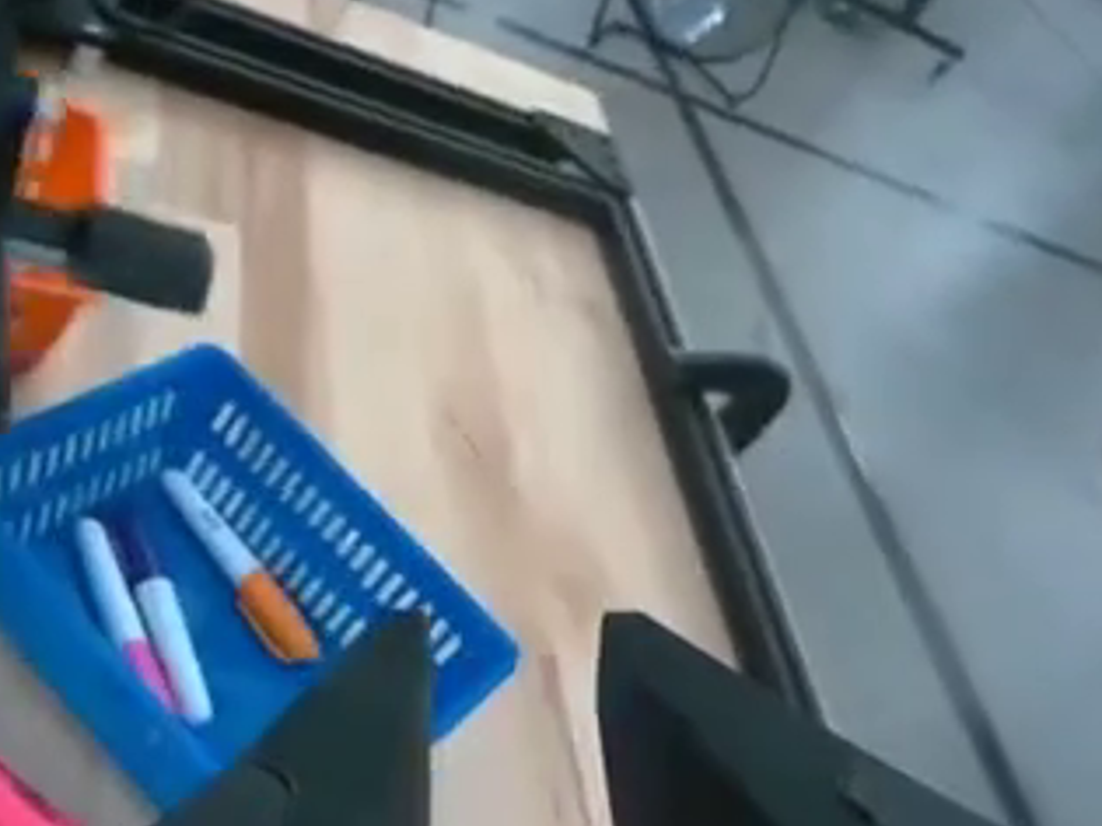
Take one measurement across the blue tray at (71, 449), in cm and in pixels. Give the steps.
Physical span ≈ 11.5 cm
Edge pixels: (70, 711), (343, 465)
Apparent span = √((343 - 70)² + (711 - 465)²) = 367 px
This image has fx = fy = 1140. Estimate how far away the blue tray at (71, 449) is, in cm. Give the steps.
Distance = focal length · physical span / apparent span = 1140 · 11.5 / 367 = 35.7 cm
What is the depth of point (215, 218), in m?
0.537
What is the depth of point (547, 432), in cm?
54.1
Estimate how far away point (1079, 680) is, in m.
2.254
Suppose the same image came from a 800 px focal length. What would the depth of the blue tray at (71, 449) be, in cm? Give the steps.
Distance = focal length · physical span / apparent span = 800 · 11.5 / 367 = 25.1 cm
